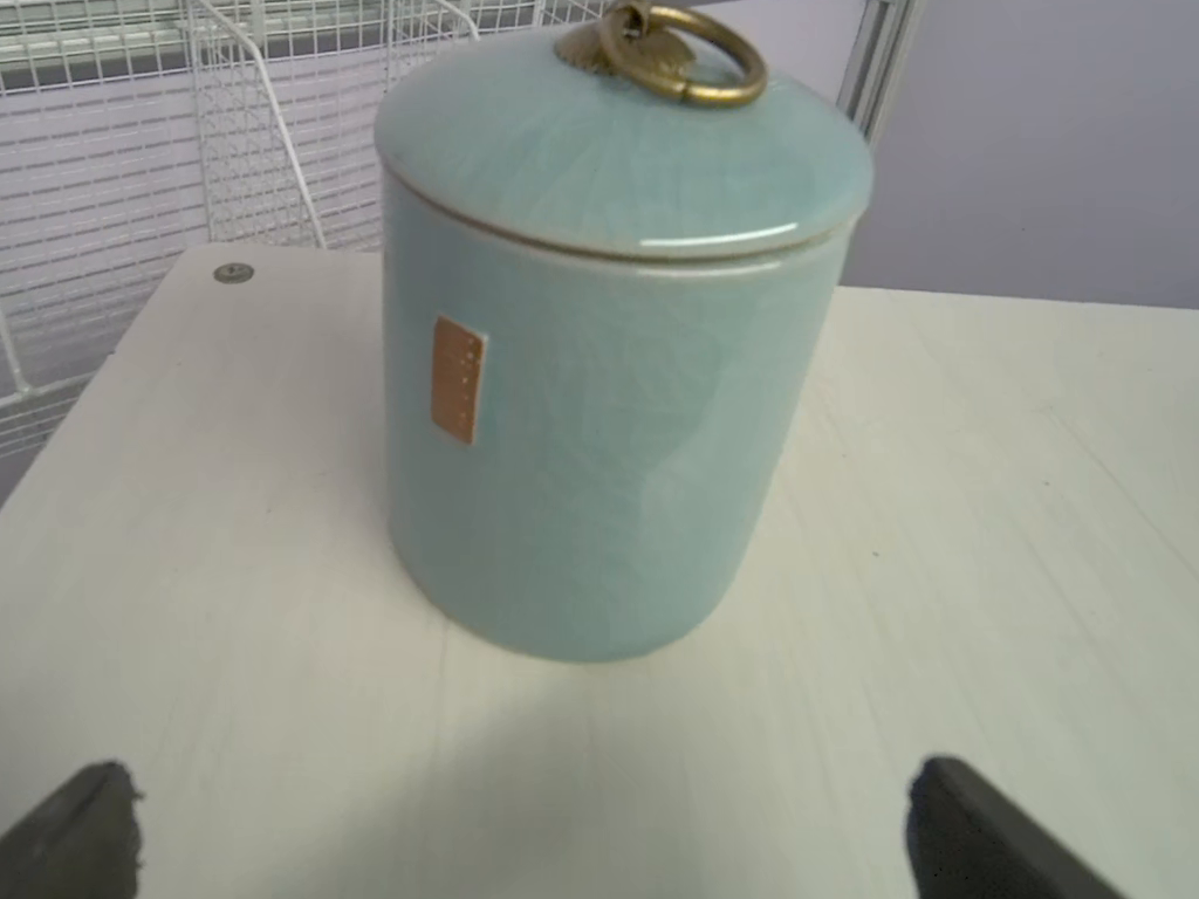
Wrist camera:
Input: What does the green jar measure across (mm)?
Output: 67 mm
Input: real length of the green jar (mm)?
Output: Around 105 mm long.
